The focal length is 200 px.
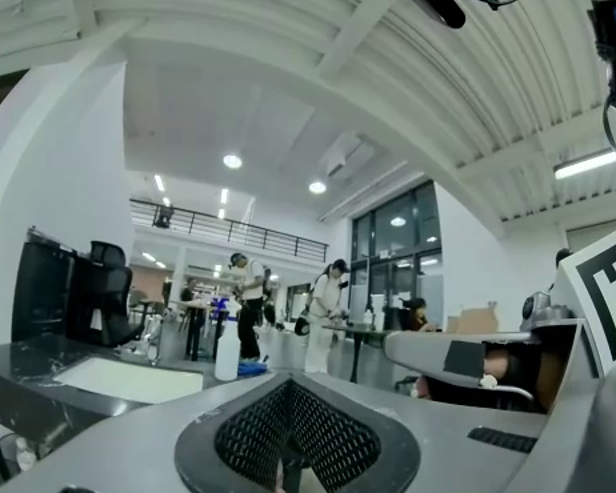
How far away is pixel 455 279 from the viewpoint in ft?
11.644

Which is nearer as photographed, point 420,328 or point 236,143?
point 420,328

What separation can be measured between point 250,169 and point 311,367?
6548mm

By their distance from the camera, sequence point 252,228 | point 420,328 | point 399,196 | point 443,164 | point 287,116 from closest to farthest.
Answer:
point 443,164
point 420,328
point 287,116
point 399,196
point 252,228

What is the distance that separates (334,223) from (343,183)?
170.1 cm

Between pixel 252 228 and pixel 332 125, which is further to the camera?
pixel 252 228

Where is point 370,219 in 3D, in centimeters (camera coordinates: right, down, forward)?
(209.9, -94.6, 681.6)

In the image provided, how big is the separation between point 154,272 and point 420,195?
9.073m

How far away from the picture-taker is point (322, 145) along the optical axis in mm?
5843

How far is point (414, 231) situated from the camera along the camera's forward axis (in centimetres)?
523.9

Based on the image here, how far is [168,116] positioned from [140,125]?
3.499 feet

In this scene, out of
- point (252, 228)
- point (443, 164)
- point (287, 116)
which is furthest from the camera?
point (252, 228)

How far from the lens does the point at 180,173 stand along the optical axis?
616.1cm

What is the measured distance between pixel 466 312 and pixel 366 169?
16.080 feet

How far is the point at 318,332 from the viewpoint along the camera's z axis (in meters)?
2.284

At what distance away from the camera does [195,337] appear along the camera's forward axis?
206.2 centimetres

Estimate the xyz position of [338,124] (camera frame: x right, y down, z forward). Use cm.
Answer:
(84.3, -330.2, 515.4)

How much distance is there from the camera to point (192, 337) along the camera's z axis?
2.321 m

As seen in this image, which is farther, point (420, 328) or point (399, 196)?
point (399, 196)

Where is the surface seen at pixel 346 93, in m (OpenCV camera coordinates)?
(0.294, -1.126, 1.333)

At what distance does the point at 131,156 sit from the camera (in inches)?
206.82

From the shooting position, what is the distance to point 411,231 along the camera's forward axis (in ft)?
17.451

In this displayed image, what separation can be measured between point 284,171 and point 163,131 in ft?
13.401
